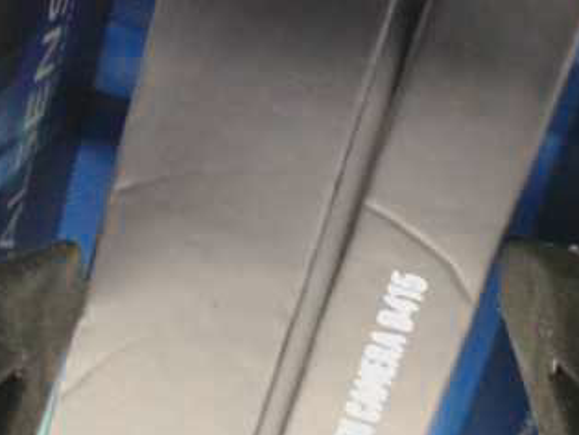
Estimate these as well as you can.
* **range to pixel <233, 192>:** 167 mm
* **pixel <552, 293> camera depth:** 140 mm
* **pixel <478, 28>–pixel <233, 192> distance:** 40 mm
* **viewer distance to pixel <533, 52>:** 155 mm
